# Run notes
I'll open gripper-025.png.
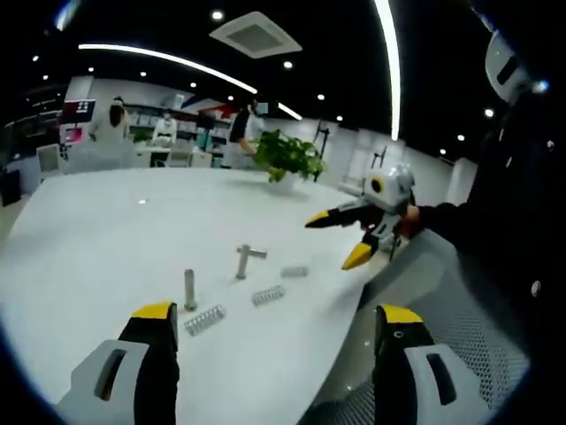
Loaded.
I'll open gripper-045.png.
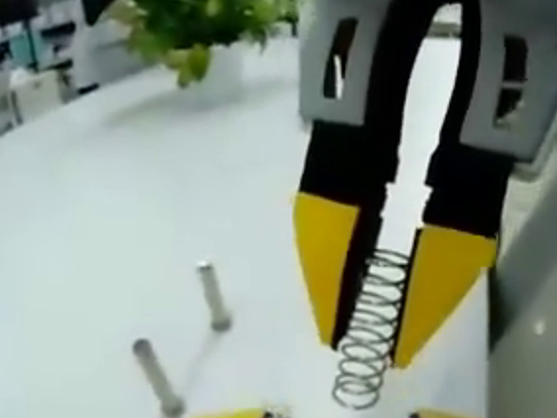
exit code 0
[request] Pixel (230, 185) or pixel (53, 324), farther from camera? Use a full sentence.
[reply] Looking at pixel (230, 185) and pixel (53, 324), the one further back is pixel (230, 185).
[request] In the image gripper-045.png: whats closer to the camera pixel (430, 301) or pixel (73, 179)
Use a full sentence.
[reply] Between pixel (430, 301) and pixel (73, 179), the one that comes first in depth is pixel (430, 301).
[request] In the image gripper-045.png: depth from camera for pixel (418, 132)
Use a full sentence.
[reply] Pixel (418, 132) sits 618 mm from the camera.
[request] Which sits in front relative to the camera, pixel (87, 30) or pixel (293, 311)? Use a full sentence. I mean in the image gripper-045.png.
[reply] In the depth comparison of pixel (87, 30) and pixel (293, 311), the closer one is pixel (293, 311).
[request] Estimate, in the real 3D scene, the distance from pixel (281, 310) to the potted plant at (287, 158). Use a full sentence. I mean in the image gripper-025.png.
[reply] Going straight from pixel (281, 310) to the potted plant at (287, 158) covers 738 mm.
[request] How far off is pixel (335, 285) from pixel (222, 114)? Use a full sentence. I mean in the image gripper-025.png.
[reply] Taking depth into account, pixel (222, 114) and pixel (335, 285) are 5564 mm apart.
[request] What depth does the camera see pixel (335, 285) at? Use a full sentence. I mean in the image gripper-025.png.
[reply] The distance between the lens and pixel (335, 285) is 329 mm.
